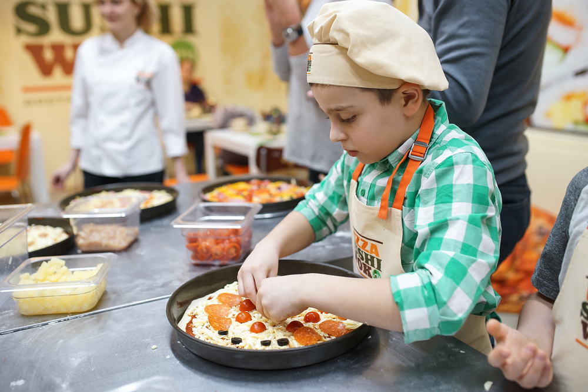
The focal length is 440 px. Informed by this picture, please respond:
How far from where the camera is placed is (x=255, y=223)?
1774 millimetres

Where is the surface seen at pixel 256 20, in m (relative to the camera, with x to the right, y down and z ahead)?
(-0.65, -2.99, 7.43)

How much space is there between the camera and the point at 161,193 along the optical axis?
2.16 metres

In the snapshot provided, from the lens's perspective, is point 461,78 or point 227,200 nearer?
point 461,78

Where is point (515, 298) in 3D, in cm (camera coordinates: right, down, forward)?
(122, 56, 240)

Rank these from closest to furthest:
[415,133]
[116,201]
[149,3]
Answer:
[415,133], [116,201], [149,3]

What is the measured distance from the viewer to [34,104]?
6.15 m

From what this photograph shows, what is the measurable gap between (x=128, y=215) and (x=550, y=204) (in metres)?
2.51

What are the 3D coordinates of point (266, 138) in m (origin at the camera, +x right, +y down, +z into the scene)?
(-0.30, -0.61, 4.64)

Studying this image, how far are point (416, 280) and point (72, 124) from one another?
2606 millimetres

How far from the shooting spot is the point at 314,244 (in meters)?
1.55

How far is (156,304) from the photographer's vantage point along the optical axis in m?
1.15

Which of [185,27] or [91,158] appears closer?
[91,158]

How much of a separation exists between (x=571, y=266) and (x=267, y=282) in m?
0.57

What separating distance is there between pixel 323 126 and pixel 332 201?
32.9 inches

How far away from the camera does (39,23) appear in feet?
19.6

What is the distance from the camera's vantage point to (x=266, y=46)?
7.64 m

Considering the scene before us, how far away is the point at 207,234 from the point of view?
1364 mm

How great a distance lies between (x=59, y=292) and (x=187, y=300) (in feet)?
1.04

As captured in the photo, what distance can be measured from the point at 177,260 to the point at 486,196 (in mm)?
991

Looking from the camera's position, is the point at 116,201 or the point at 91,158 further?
the point at 91,158

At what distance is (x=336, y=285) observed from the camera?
847 millimetres

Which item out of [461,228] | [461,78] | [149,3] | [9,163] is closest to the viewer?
[461,228]
